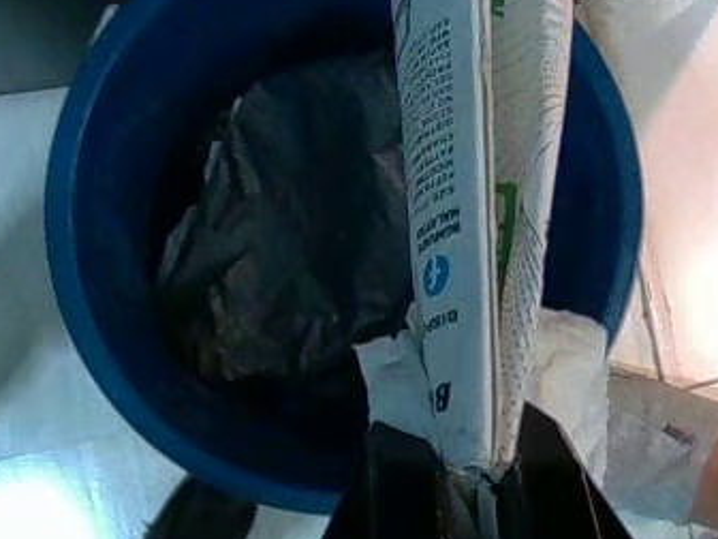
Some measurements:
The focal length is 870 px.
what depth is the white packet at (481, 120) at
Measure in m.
0.10 meters
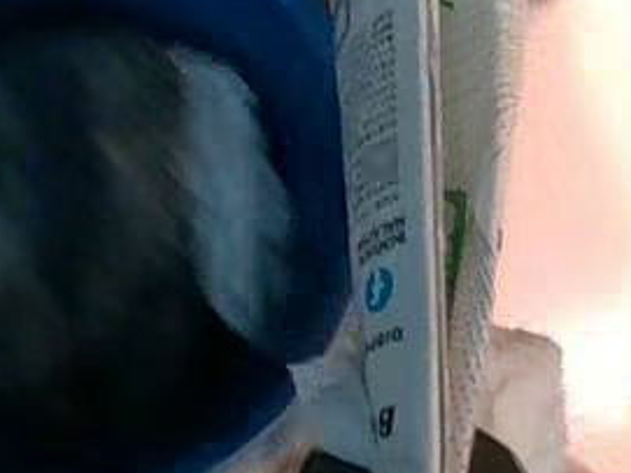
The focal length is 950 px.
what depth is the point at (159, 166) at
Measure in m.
0.51 meters
